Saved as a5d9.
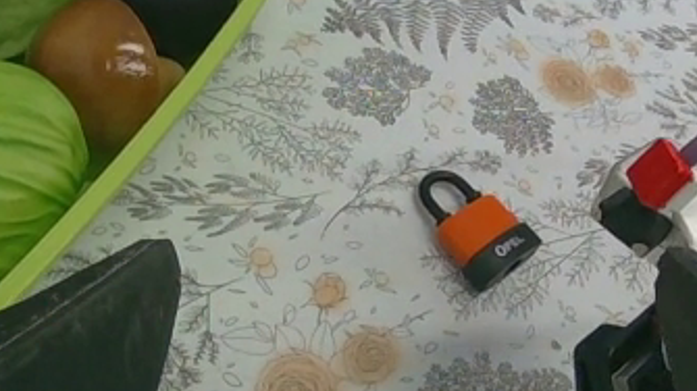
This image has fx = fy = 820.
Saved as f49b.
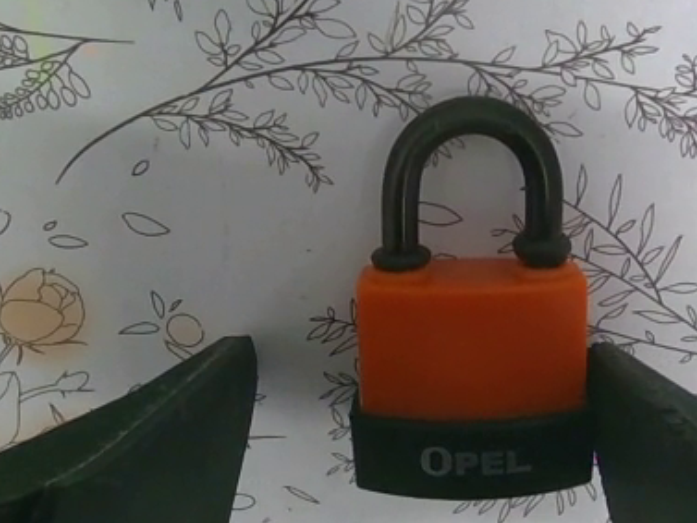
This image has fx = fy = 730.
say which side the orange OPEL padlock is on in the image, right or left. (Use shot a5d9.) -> Right
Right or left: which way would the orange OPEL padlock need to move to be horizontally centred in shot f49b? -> Left
